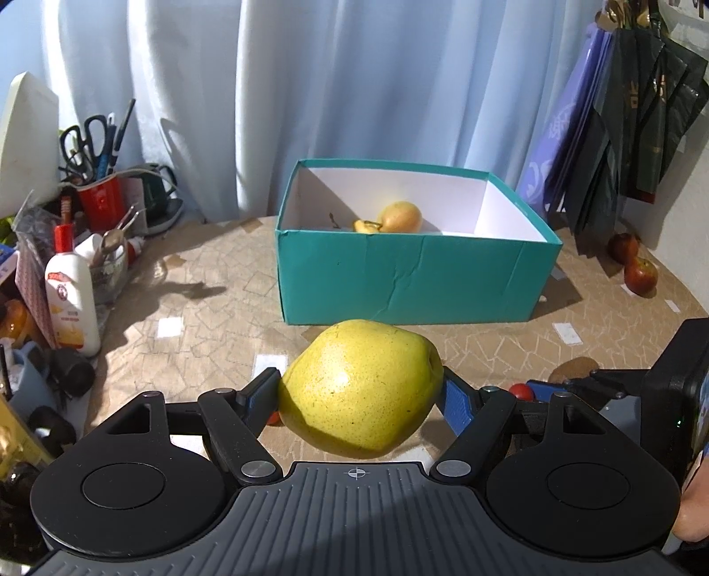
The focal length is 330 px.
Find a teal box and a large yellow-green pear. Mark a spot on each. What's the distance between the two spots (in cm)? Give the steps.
Teal box: pixel (412, 284), depth ≈ 31.1 cm
Large yellow-green pear: pixel (361, 390), depth ≈ 11.0 cm
Gap across the image ≈ 6.7 cm
Depth gap = 31.1 - 11.0 = 20.1 cm
Total distance = √(gap across the image² + depth gap²) = √(6.7² + 20.1²) = 21.2 cm
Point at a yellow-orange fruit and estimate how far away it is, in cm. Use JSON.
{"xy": [401, 217], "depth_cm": 43.4}
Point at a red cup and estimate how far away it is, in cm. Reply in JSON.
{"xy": [100, 202], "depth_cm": 35.2}
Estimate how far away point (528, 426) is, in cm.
8.4
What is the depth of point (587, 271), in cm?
46.3
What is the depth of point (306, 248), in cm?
27.9
